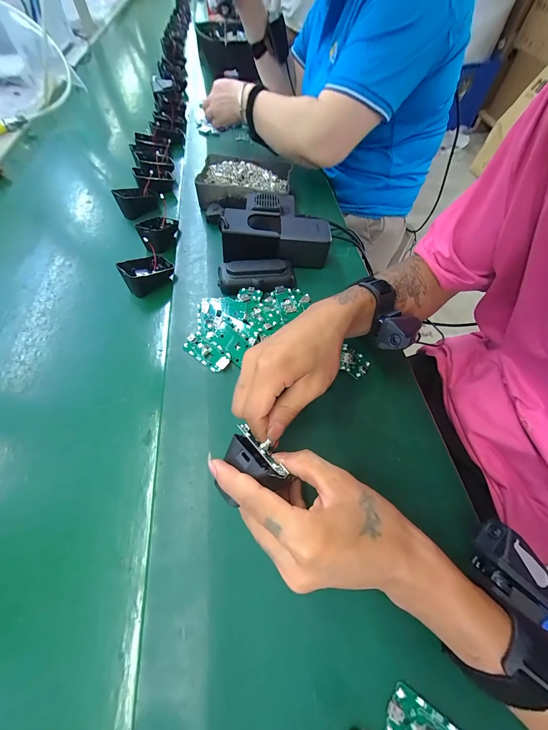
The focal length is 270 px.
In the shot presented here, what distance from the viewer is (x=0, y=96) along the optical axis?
0.81 meters

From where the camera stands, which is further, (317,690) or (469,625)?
(317,690)

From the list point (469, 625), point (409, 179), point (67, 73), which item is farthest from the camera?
point (67, 73)

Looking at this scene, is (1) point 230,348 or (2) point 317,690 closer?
(2) point 317,690

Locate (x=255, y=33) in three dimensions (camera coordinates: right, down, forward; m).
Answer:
(-0.045, -0.807, 0.663)

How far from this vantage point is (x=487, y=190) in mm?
269

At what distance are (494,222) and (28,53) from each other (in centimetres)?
132.3

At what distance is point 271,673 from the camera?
0.660 ft

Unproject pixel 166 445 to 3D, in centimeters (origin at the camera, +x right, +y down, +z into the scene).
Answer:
(-10.9, 8.2, 27.8)

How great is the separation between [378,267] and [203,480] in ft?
2.33

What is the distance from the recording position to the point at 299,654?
0.21 metres

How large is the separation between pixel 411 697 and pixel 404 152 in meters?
0.79

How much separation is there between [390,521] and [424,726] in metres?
0.14

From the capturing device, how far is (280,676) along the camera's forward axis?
0.20 m

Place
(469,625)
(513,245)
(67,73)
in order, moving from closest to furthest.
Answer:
(469,625), (513,245), (67,73)

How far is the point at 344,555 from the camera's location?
0.16 meters

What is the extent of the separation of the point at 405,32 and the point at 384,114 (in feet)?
0.30

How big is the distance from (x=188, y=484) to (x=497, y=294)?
40.0cm

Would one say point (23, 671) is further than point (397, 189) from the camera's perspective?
No

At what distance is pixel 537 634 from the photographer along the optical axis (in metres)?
0.17

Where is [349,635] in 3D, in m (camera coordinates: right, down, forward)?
(0.059, 0.211, 0.213)

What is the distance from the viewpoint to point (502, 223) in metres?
0.26

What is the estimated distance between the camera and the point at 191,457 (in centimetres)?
26.9
